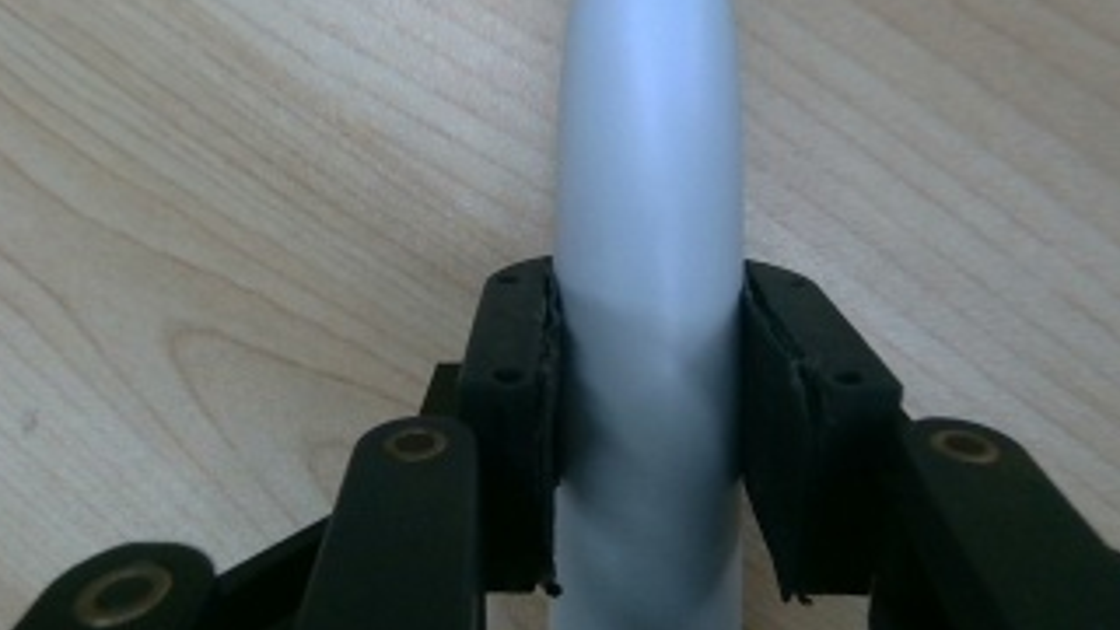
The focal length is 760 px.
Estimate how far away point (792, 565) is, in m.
0.08
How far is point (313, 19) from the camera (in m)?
0.12
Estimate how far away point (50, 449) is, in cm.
12.1
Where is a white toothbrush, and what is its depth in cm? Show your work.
Position in the image: (645, 257)
Endpoints: (554, 272), (740, 272)
Apparent size = 740 - 554 = 186 px
True size ≈ 2.3 cm
Depth = focal length * true size / apparent size = 760 * 2.3 / 186 = 9.4 cm
